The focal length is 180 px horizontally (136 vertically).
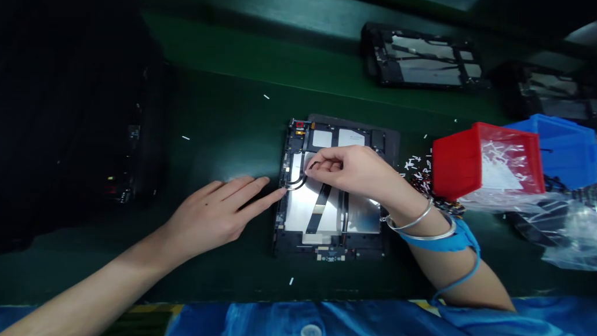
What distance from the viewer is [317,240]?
0.225m

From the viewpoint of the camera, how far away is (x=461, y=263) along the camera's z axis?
197mm

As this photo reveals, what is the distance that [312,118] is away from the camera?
263 millimetres

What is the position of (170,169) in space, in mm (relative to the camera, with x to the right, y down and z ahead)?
(-162, 3, 220)

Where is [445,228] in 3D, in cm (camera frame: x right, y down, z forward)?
(14.0, 7.7, 17.9)

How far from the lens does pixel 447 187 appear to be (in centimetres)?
27.6

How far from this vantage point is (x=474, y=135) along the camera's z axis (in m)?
0.249

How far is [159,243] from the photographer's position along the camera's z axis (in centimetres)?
16.5

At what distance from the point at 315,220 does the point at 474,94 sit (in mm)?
440

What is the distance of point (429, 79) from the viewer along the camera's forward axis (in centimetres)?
33.1

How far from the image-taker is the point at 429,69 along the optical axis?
0.339 metres

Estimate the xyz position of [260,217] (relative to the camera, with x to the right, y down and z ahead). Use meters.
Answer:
(-0.047, 0.082, 0.220)

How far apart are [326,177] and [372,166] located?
48 millimetres

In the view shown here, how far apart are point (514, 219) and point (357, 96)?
38.5 cm

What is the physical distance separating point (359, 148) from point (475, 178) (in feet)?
0.571

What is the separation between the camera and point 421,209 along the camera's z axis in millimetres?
171

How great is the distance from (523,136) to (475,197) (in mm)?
145

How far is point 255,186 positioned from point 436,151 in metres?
0.300
